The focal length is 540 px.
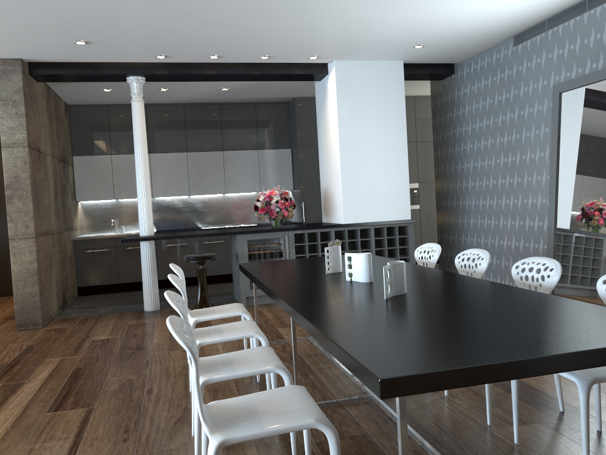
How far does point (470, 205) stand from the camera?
7.30 meters

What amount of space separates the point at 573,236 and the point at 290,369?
312cm

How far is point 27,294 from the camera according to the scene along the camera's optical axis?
19.8 ft

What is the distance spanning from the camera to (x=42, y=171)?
6588 mm

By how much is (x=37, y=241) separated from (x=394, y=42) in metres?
4.64

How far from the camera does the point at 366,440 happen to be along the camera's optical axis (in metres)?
2.79

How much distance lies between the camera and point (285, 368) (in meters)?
2.64

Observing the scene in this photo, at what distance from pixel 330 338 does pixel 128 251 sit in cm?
703

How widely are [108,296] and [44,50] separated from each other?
378 cm

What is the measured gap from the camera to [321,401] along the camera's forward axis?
3368 millimetres

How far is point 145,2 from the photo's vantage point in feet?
14.9

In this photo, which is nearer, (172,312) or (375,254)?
(172,312)

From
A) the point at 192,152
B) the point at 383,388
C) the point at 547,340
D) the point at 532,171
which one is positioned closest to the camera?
the point at 383,388

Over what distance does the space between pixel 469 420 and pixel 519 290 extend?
79 cm

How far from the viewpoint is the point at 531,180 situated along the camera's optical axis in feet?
19.8

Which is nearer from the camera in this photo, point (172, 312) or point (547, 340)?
point (547, 340)

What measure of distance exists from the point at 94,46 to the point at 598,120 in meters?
5.05

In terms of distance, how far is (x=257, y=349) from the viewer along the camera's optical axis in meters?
2.95

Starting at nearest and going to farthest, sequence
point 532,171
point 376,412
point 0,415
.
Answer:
point 376,412 → point 0,415 → point 532,171

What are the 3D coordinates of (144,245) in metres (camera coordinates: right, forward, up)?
(-1.97, 6.70, -0.22)

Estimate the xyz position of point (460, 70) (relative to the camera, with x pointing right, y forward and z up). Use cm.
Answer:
(213, 733, 213)

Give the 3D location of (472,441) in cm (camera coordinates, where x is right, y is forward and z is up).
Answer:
(85, 270, -107)

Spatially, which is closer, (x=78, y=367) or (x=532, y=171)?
(x=78, y=367)
